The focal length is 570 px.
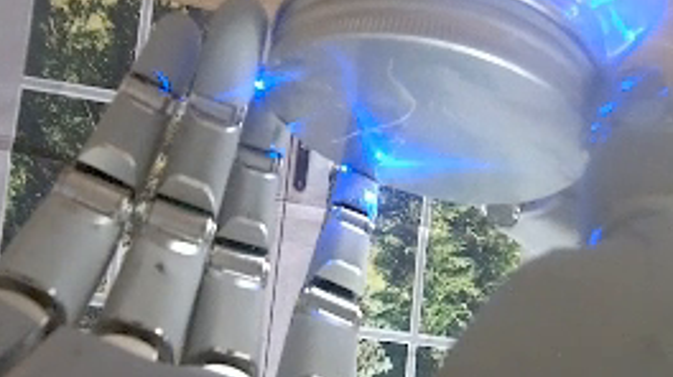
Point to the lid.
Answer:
(437,72)

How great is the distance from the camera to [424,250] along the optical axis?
0.650 meters

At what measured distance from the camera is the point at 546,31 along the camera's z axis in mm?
117

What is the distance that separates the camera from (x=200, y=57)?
0.423 feet

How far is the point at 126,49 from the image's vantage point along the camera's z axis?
57.2 centimetres

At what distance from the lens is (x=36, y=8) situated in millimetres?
525

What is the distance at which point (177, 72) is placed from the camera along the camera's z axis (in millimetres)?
127

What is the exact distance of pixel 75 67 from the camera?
60.5 centimetres
